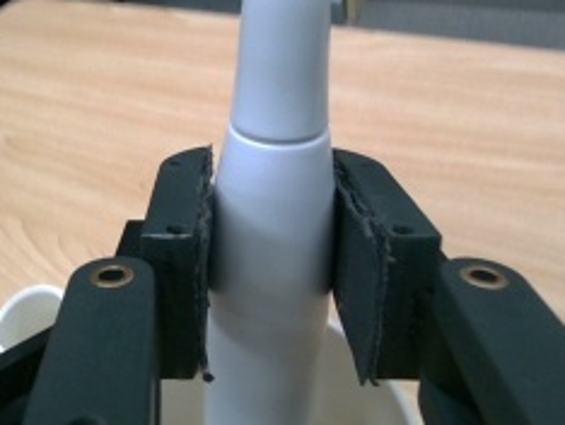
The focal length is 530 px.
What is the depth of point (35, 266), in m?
0.285
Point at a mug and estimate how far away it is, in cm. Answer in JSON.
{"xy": [27, 315], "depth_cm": 15.1}
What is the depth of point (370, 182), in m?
0.088
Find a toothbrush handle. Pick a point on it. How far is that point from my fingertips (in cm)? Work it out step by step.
Where the fingertips would meet: pixel (265, 189), depth ≈ 11.2 cm
Toothbrush handle: pixel (269, 196), depth ≈ 8.4 cm
Forward = object depth − fingertip depth = 8.4 − 11.2 = -2.8 cm
Right of the fingertips ≈ -0.2 cm
Down from the fingertips ≈ 0.0 cm
Total distance = √(forward² + right² + down²) = √((-2.8)² + (-0.2)² + 0.0²) = 2.8 cm
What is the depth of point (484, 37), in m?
1.247
